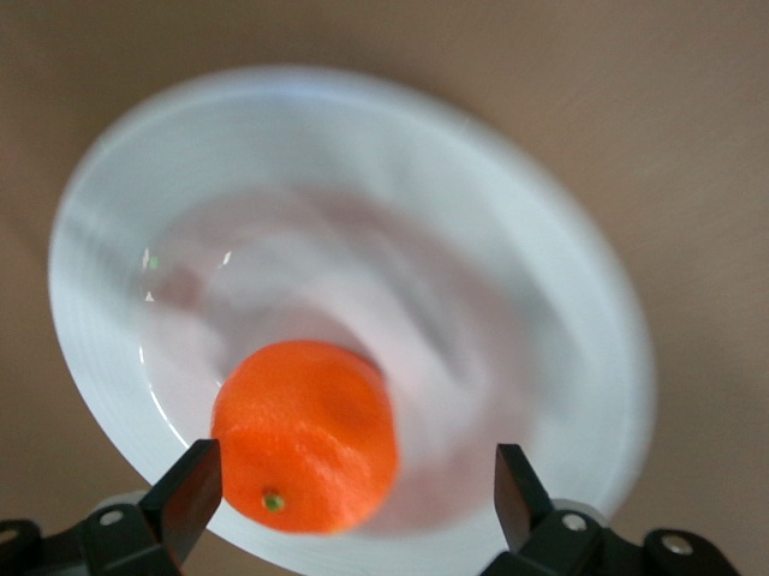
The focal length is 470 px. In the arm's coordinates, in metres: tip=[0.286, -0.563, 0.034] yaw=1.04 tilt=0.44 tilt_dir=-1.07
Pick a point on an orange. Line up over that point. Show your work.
Orange: pixel (303, 426)
Going straight down, the gripper lands at: (359, 468)
Offset right in the image ≈ -0.016 m
Offset up in the image ≈ 0.022 m
Image right, in the arm's axes = (cos(yaw), sin(yaw)) = (cos(1.04), sin(1.04)) = (0.506, 0.862)
Image up, in the arm's axes = (-sin(yaw), cos(yaw)) = (-0.862, 0.506)
Move = offset right · image right + offset up · image up = -0.016 · (0.506, 0.862) + 0.022 · (-0.862, 0.506) = (-0.027, -0.003) m
Goal = tip + move = (0.286, -0.563) + (-0.027, -0.003) = (0.259, -0.566) m
Distance to move = √((-0.027)² + (-0.003)²) = 0.027 m
Lined up before the move (within 0.02 m)? 0.027 ≥ 0.02, so no
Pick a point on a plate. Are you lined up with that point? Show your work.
Plate: pixel (260, 207)
Going straight down, the gripper lands at: (359, 468)
Offset right in the image ≈ -0.042 m
Offset up in the image ≈ 0.084 m
Image right, in the arm's axes = (cos(yaw), sin(yaw)) = (cos(1.04), sin(1.04)) = (0.506, 0.862)
Image up, in the arm's axes = (-sin(yaw), cos(yaw)) = (-0.862, 0.506)
Move = offset right · image right + offset up · image up = -0.042 · (0.506, 0.862) + 0.084 · (-0.862, 0.506) = (-0.094, 0.006) m
Goal = tip + move = (0.286, -0.563) + (-0.094, 0.006) = (0.192, -0.557) m
Distance to move = √((-0.094)² + 0.006²) = 0.094 m
Lined up (within 0.02 m)? 0.094 ≥ 0.02, so no
